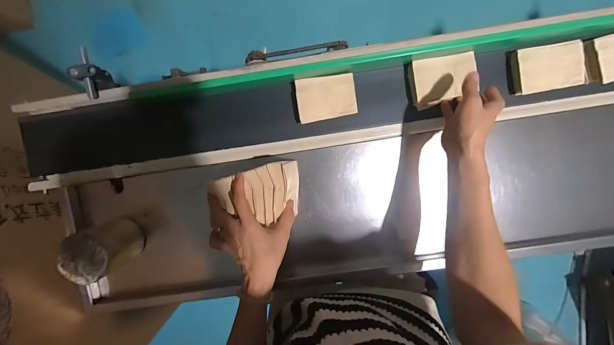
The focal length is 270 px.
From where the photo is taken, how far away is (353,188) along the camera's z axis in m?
0.50

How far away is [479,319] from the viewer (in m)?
0.32

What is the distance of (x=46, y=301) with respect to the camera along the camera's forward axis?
1.428ft

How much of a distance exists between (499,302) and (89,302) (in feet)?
2.16

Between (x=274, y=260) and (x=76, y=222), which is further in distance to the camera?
(x=76, y=222)

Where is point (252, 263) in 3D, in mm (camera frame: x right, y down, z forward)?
(-78, 129, 384)

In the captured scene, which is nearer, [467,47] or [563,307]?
[467,47]

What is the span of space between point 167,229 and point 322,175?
1.170 feet

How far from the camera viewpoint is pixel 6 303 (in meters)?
0.39

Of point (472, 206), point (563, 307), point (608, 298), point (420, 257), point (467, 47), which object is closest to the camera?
point (472, 206)

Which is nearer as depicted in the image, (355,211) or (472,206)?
(472,206)

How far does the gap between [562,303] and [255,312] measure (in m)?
1.70

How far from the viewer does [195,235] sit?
616 millimetres

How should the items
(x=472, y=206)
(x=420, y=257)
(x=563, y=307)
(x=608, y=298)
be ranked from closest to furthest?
(x=472, y=206) < (x=420, y=257) < (x=608, y=298) < (x=563, y=307)

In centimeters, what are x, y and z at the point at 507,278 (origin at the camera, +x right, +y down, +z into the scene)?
(25.1, 13.3, 33.6)

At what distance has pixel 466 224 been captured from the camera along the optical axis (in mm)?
362

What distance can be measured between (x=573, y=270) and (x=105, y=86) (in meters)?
1.95

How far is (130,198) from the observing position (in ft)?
1.70

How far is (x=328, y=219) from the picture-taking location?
0.52 metres

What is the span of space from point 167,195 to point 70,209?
15.7 cm

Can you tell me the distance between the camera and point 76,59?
1257 mm

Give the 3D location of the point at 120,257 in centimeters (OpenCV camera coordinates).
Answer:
(-31.2, 14.2, 45.1)

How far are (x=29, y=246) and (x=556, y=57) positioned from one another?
920 millimetres
